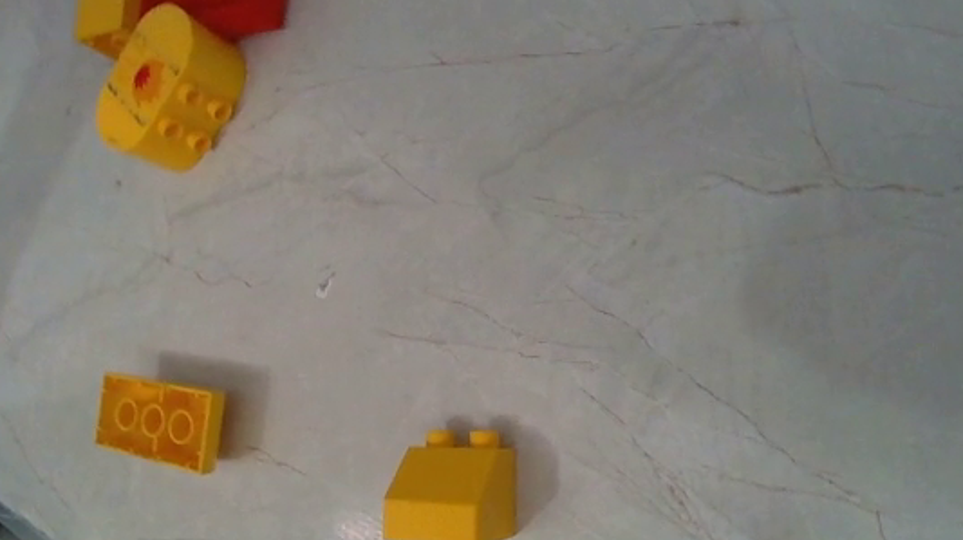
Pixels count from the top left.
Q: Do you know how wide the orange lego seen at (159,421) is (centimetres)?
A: Approximately 3 cm.
